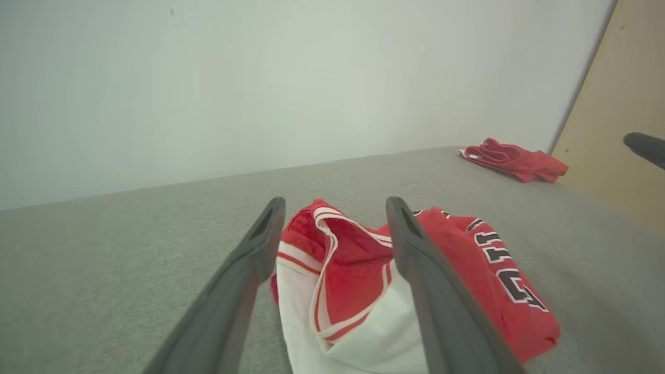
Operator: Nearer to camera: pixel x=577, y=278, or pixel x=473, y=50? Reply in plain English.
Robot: Pixel x=577, y=278, it seems.
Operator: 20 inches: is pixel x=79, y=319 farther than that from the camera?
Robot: no
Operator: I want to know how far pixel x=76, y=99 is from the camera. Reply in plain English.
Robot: Close to 16 inches.
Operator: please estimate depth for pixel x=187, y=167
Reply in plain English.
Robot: Roughly 21 inches from the viewpoint.
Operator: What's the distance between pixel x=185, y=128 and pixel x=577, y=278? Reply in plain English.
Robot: It's about 26 inches.
